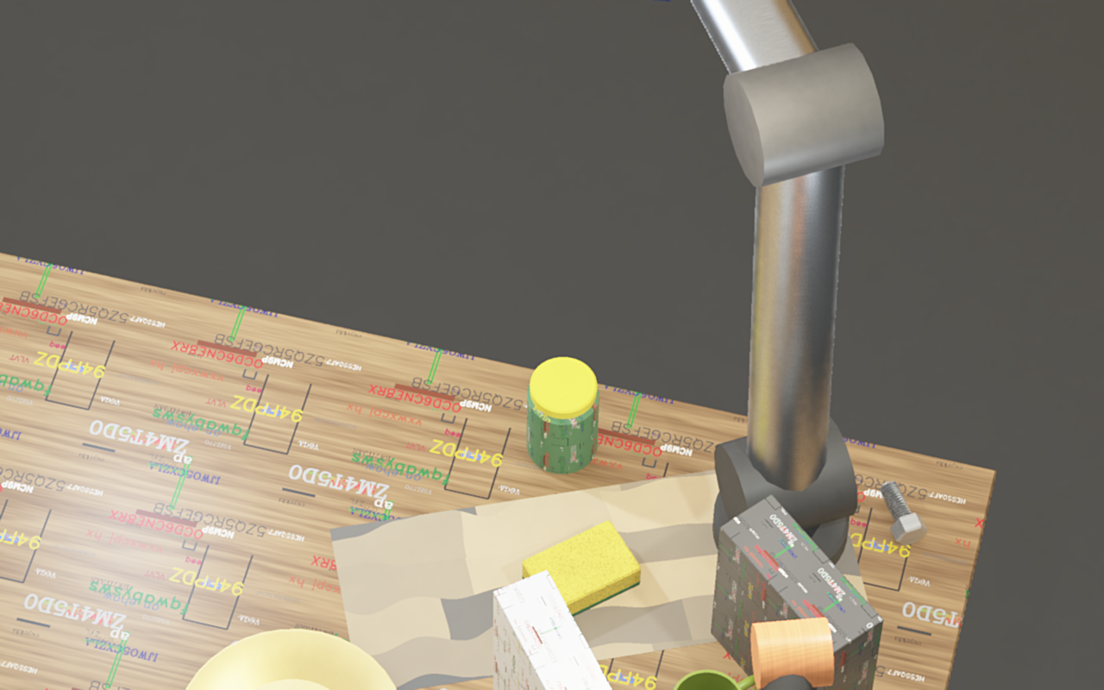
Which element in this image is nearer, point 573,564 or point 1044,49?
point 573,564

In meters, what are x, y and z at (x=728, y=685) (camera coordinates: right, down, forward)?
(0.176, 0.340, 4.116)

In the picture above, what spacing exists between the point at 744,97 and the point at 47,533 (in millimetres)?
990

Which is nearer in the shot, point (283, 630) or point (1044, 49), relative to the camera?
point (283, 630)

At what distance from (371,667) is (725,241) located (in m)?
1.342

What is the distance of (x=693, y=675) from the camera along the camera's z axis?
410.9cm

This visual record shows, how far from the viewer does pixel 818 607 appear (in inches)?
157.30

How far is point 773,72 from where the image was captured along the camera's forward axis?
146.84 inches

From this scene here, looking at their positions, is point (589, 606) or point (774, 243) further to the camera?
point (589, 606)

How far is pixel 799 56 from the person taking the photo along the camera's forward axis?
375.7cm

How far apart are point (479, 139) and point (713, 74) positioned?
332 millimetres

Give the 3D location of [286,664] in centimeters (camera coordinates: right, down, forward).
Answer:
(-27.0, 32.5, 418.4)

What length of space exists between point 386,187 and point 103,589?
1.275 m

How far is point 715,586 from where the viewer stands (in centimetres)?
413.9

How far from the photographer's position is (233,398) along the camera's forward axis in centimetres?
437.3

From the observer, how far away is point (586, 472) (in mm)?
4327

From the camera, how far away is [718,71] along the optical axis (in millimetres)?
5518
